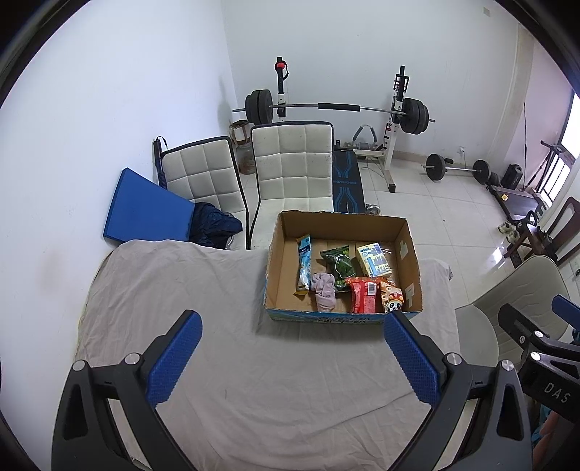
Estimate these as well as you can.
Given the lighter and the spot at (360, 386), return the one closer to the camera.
No lighter in view, so I can't say.
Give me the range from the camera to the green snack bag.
20.7 inches
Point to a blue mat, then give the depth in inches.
(145, 210), 29.7 inches
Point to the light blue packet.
(304, 268)
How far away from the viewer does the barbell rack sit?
57.5 inches
